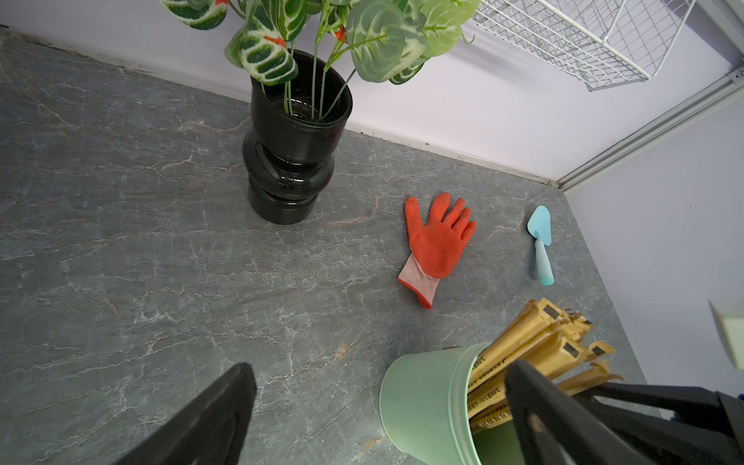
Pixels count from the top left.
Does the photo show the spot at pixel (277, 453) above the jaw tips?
No.
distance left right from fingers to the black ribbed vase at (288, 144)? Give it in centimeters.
Around 8.1 cm left.
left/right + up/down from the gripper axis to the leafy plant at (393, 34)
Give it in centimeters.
Move 1.3 cm right and 12.0 cm up.
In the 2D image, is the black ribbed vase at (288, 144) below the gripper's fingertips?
No.
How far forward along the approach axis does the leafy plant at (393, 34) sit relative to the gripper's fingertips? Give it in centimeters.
Approximately 16.1 cm.
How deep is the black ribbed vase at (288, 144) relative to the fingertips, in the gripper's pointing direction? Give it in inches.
Roughly 7.4 in.
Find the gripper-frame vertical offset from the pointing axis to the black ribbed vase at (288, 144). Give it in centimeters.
Go 4.4 cm up.
